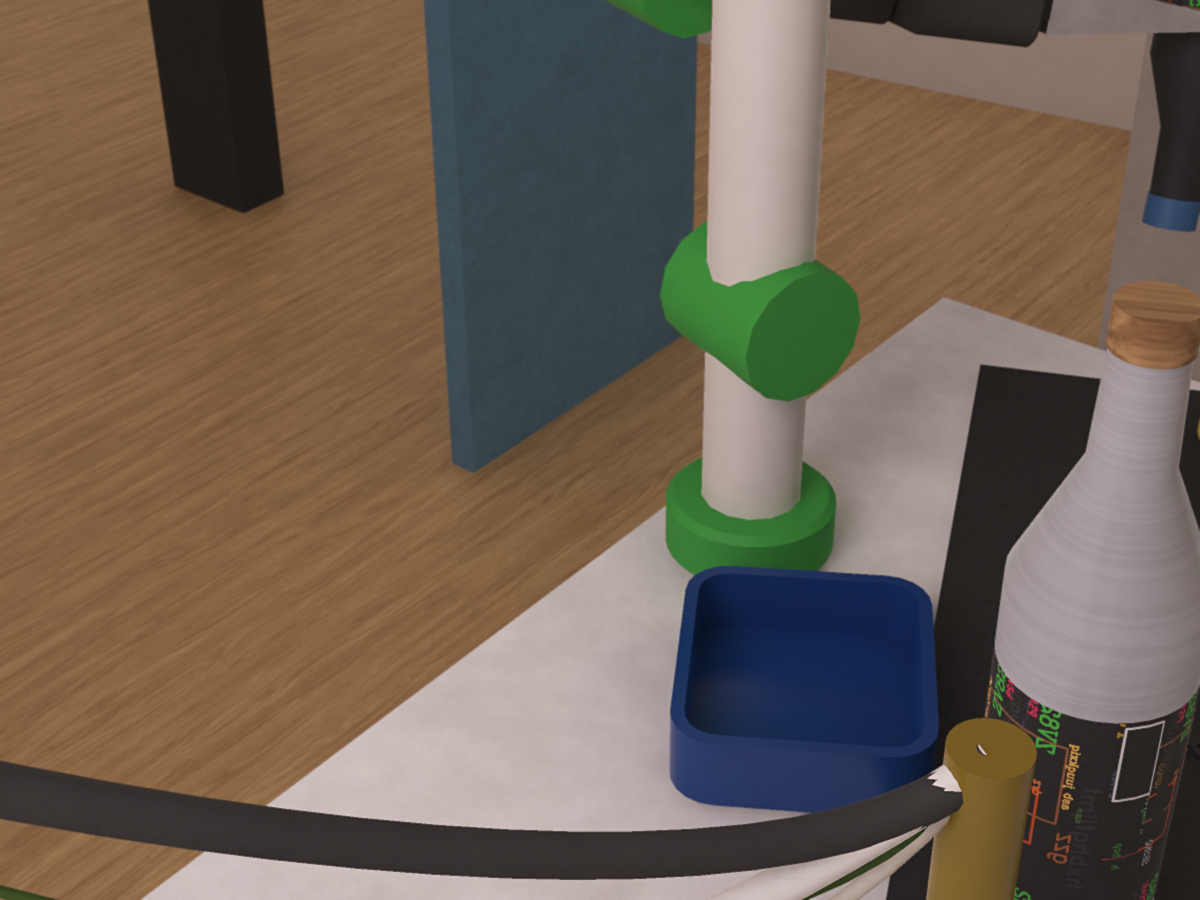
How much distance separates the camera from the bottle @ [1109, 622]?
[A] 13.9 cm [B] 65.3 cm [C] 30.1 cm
B
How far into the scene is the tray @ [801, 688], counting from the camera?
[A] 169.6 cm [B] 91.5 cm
B
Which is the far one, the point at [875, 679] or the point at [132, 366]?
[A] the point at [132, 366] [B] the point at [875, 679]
A
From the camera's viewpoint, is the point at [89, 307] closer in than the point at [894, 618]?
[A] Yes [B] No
B
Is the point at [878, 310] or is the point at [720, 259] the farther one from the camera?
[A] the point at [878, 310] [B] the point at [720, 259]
A
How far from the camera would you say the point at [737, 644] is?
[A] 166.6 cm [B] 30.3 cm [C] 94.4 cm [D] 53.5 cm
C
